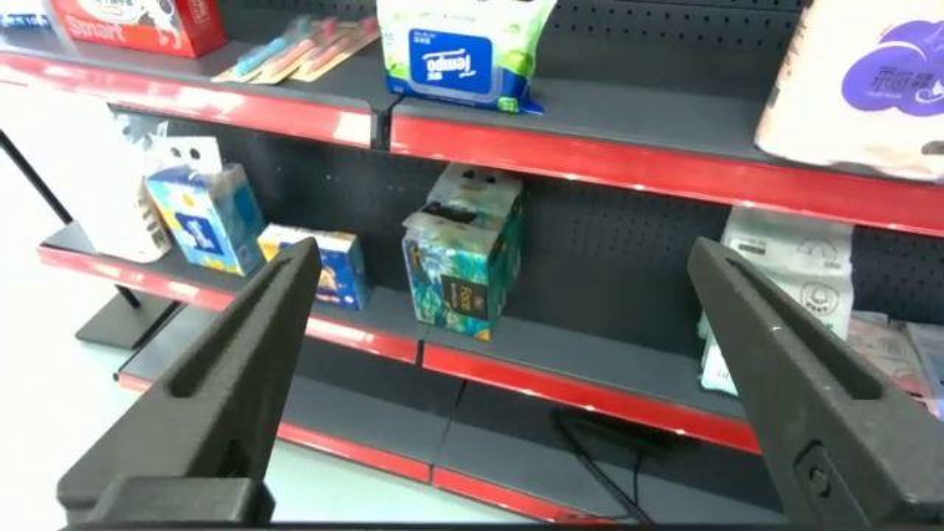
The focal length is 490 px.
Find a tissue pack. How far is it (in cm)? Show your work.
Pixel: (208, 207)
Opposite edges: (192, 170), (233, 271)
Size in the image = sqrt((233 - 192)^2 + (271 - 170)^2) = 109 px
Actual size: about 17.5 cm
Distance = focal length * actual size / size in the image = 490 * 17.5 / 109 = 78.7 cm
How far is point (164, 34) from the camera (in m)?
0.605
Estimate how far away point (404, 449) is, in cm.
95.9
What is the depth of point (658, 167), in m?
0.455
